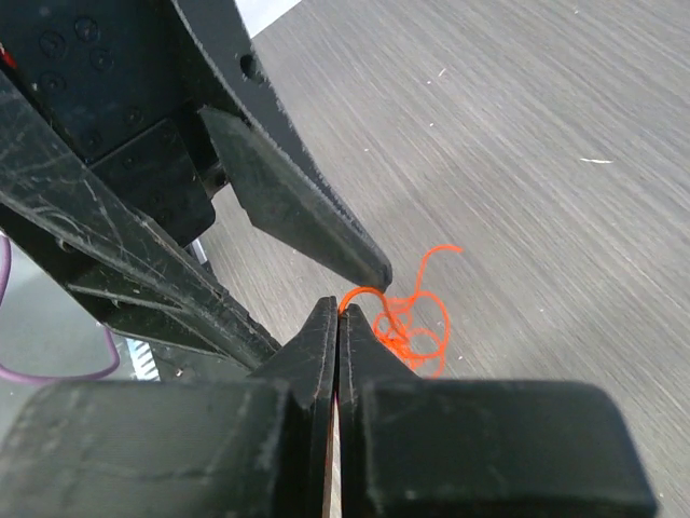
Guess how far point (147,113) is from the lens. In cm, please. 13.3cm
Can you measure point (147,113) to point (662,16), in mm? 484mm
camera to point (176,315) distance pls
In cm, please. 13.6cm
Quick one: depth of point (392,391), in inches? 1.3in
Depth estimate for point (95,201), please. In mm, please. 105mm
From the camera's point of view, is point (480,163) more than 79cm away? No
